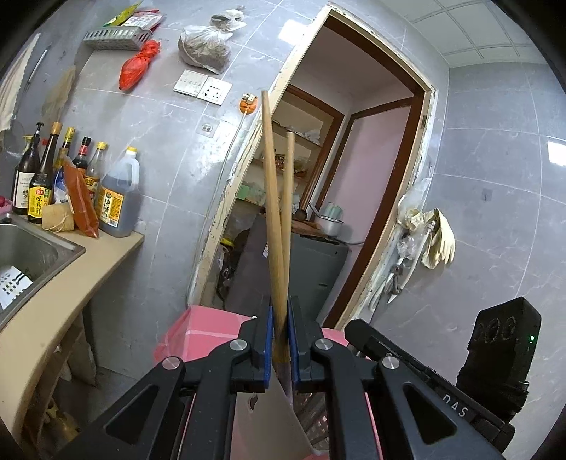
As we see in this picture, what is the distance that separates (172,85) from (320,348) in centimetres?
75.9

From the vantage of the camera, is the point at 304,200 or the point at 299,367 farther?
the point at 304,200

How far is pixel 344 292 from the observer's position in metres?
1.060

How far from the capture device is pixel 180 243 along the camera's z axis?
0.647 metres

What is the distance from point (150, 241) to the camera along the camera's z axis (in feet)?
2.011

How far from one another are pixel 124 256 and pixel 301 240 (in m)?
0.894

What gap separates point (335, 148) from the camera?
6.228ft

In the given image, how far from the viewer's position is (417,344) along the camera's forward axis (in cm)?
71.7

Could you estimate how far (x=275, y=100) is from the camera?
605 mm

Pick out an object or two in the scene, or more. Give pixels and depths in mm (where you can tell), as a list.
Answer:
- steel sink (28, 255)
- beige counter (71, 289)
- white divider (265, 425): 99 mm
- grey cabinet (318, 268): 1288 mm

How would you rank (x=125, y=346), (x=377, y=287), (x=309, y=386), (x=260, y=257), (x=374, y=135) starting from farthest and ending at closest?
(x=374, y=135) > (x=260, y=257) > (x=377, y=287) > (x=125, y=346) > (x=309, y=386)

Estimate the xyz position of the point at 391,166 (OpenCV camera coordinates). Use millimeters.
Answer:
(712, -514, 1201)

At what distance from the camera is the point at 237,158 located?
634 mm

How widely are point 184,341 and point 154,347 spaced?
606 mm

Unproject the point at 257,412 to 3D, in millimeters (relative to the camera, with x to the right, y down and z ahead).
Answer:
(-14, 106, 110)

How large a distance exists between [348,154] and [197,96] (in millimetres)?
1506

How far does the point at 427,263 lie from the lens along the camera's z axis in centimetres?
75.1

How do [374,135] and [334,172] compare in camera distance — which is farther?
[334,172]
